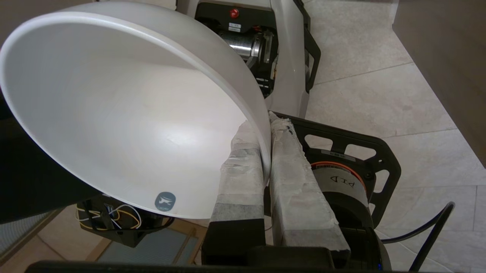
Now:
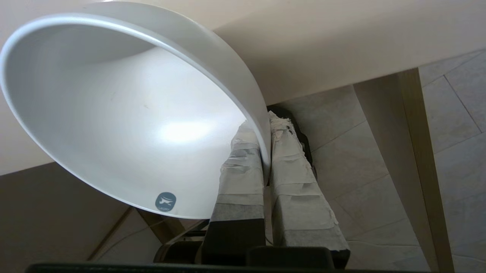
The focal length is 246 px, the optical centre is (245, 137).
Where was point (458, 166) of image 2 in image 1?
[441, 153]
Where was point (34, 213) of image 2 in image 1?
out of view
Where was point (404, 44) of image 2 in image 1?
out of view
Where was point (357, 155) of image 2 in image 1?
[354, 106]
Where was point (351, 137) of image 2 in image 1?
[358, 83]
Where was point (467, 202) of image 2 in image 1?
[427, 191]
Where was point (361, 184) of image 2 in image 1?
hidden
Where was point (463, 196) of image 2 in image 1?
[427, 184]
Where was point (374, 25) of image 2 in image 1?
out of view
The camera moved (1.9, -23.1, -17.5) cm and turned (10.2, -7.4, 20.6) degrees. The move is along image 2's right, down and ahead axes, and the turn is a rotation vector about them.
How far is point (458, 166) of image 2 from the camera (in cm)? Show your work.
In image 1: (441, 153)
Lens distortion: small
Without the rotation = (441, 153) rotated by (-10.2, 7.4, -20.6) degrees = (499, 116)
Disparity in y = 116 - 166 = -50 px
Pixels from centre = 116 - 137 = -21 px
Depth = (focal length · move down - pixels from centre · move ahead) / disparity = (246 · (-23.1) - (-21) · (-17.5)) / (-50) = (-5682.6 - 367.5) / (-50) = -6050.1 / (-50) = 121.0 cm
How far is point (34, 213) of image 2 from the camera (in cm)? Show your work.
In image 1: out of view, so can't triangulate
Depth ≈ 102.5 cm
